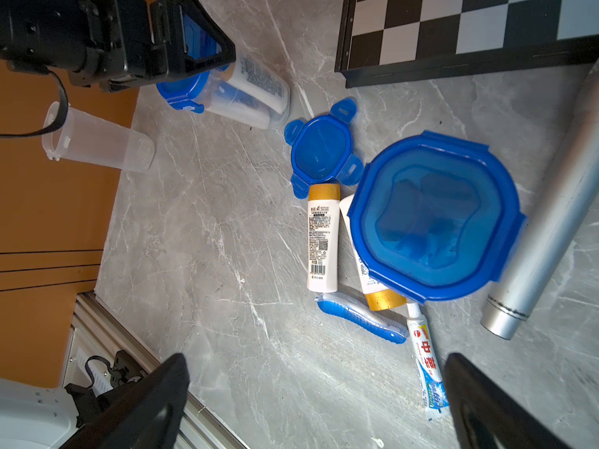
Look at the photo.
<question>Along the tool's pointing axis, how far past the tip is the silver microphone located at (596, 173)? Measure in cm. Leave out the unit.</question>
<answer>12.6</answer>
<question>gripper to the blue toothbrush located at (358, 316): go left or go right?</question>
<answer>right</answer>
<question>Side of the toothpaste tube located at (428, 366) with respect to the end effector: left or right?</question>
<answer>right</answer>
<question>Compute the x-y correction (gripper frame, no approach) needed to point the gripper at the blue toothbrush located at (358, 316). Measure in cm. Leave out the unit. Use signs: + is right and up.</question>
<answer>(4.6, -13.3)</answer>
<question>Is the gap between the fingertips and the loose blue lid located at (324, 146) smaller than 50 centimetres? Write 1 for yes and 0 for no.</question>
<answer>1</answer>
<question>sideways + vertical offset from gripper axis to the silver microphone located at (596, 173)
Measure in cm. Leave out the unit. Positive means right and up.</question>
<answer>(20.7, 2.9)</answer>
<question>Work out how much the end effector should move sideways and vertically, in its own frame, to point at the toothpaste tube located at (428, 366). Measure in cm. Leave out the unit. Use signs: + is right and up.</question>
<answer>(10.8, -14.5)</answer>
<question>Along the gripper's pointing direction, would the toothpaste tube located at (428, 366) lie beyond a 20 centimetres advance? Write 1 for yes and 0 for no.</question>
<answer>0</answer>
